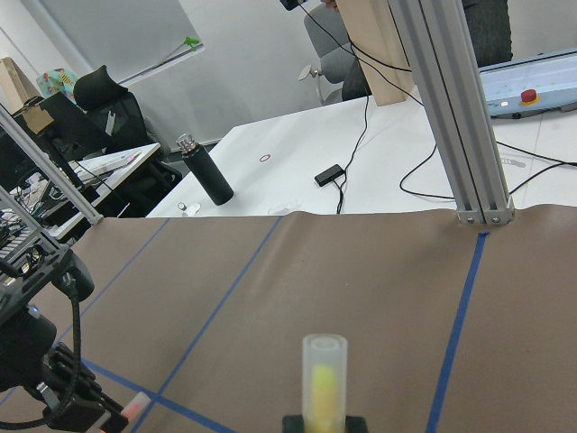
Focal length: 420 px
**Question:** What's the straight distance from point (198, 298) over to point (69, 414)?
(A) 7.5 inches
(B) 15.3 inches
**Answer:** B

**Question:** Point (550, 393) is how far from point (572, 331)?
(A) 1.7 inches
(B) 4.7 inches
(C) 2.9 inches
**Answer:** C

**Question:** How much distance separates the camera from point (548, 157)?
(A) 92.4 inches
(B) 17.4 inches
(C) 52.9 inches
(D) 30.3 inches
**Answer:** D

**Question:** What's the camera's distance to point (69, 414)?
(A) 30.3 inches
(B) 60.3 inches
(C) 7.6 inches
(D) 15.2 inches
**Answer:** D

